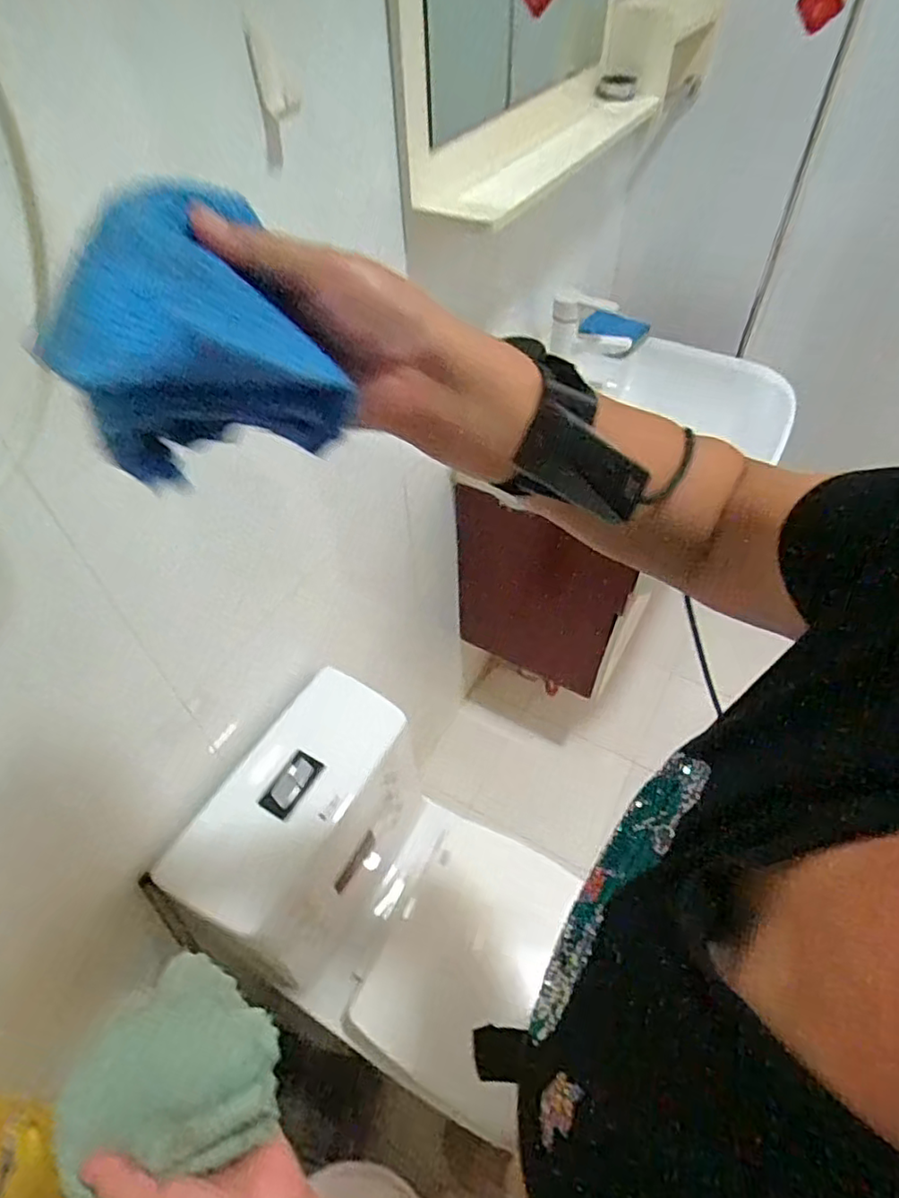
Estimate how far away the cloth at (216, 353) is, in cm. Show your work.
Edges: (157, 180), (313, 455)
Actual span ≈ 12.8 cm
Apparent span = √((313 - 157)² + (455 - 180)²) = 316 px
Focal length ≈ 620 px
Depth = focal length × actual span / apparent span = 620 × 12.8 / 316 = 25.1 cm
